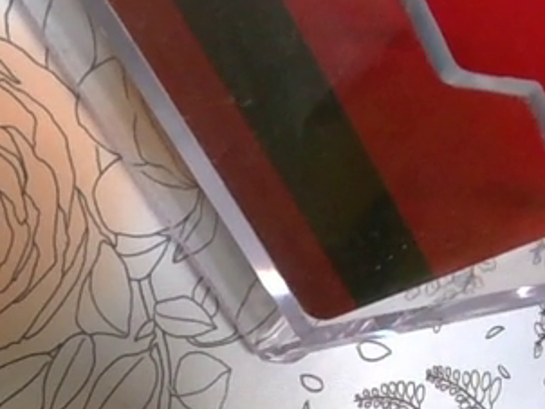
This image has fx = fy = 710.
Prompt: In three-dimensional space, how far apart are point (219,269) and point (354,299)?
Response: My estimate is 20 mm.

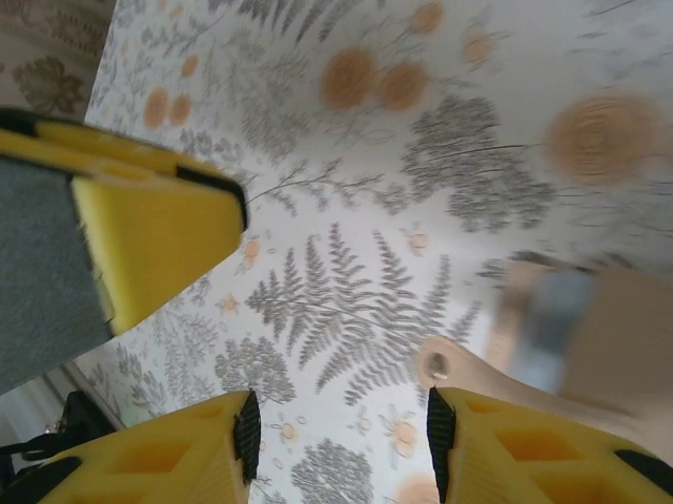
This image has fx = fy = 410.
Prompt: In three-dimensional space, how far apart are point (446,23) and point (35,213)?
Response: My estimate is 220 mm.

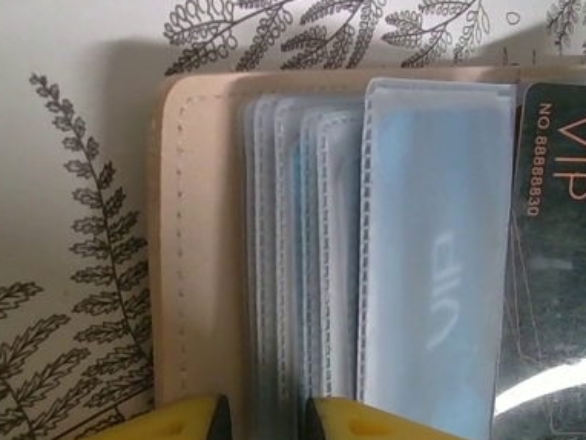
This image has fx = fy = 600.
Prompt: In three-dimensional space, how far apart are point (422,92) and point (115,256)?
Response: My estimate is 56 mm.

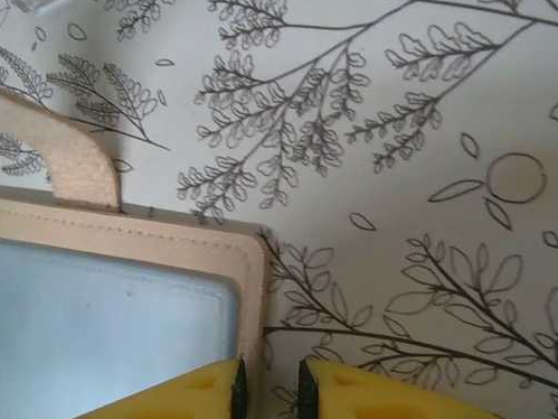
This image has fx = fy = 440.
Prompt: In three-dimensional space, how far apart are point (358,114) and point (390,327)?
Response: My estimate is 42 mm.

